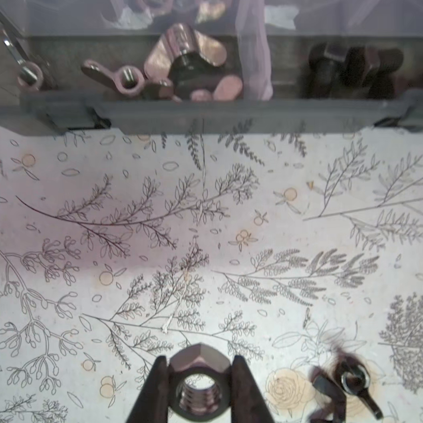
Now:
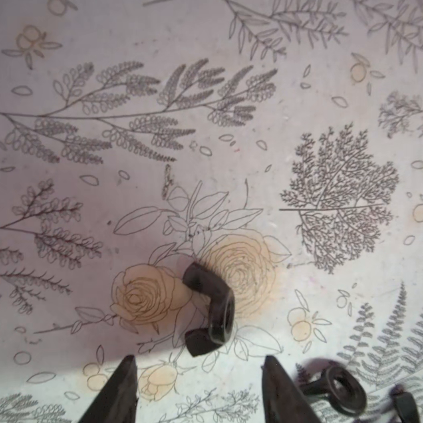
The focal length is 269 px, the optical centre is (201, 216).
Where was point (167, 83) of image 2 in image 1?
[312, 261]
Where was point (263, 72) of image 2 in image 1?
[370, 257]
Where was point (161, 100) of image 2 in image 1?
[308, 270]
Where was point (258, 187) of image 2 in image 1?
[364, 326]
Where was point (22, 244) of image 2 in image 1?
[220, 346]
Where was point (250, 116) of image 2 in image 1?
[361, 282]
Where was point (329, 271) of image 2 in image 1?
[414, 392]
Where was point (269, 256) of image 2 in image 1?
[370, 374]
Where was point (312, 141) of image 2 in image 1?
[402, 301]
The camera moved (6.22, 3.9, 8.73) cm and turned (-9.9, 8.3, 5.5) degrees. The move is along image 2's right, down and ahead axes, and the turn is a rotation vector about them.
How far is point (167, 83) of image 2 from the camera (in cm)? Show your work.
In image 1: (312, 261)
Lens distortion: small, but non-square pixels can throw off triangulation
Depth ≈ 10.6 cm
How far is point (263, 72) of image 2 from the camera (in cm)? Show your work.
In image 1: (370, 257)
Lens distortion: small, but non-square pixels can throw off triangulation
Depth ≈ 11.2 cm
